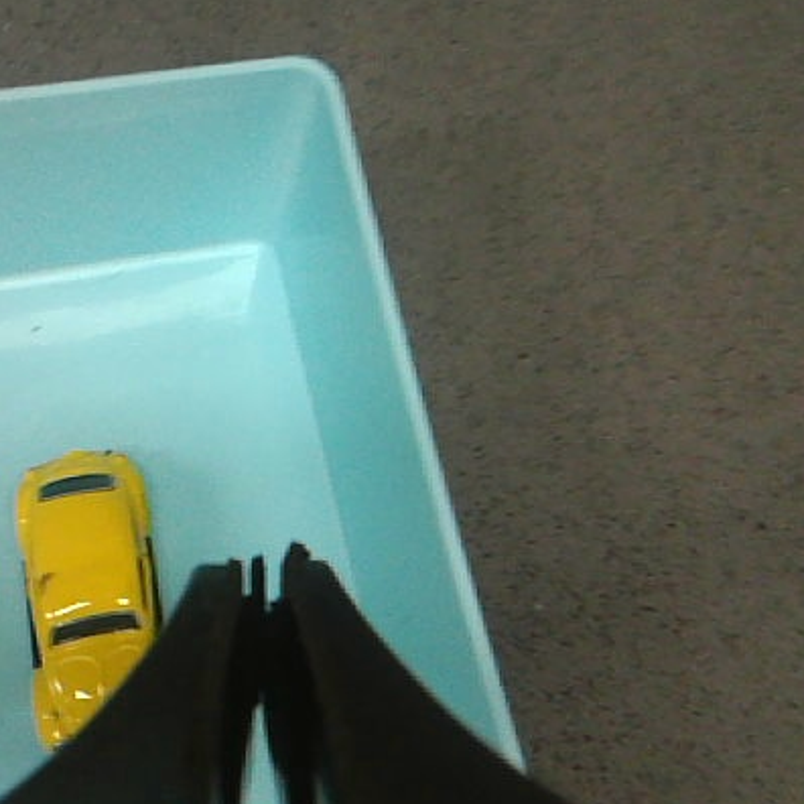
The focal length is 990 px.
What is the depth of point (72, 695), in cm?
32.2
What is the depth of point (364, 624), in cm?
10.3
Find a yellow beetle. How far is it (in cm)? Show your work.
Location: (84, 504)
Edges: (30, 602), (155, 590)
Size in pixels = √((155 - 30)² + (602 - 590)²) = 126 px
True size ≈ 4.1 cm
Distance from the camera = focal length · true size / size in pixels = 990 · 4.1 / 126 = 32.2 cm
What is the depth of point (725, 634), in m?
0.380
